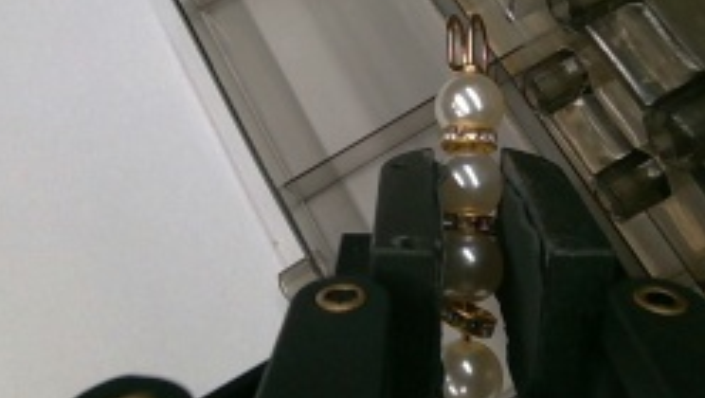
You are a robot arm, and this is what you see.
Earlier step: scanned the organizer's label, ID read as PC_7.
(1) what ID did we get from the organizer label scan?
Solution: The label scan read PC_7.
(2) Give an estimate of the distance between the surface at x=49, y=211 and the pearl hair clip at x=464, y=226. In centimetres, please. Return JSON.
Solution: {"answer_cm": 14.4}
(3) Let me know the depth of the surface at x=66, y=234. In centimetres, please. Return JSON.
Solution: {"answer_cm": 18.7}
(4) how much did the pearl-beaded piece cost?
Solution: Can't tell from the photo
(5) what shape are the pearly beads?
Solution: Round, like little balls
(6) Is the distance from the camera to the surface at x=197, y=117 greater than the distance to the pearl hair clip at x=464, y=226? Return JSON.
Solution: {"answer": true}
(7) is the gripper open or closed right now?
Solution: It's mostly closed, with its jaws on either side of the beaded piece.
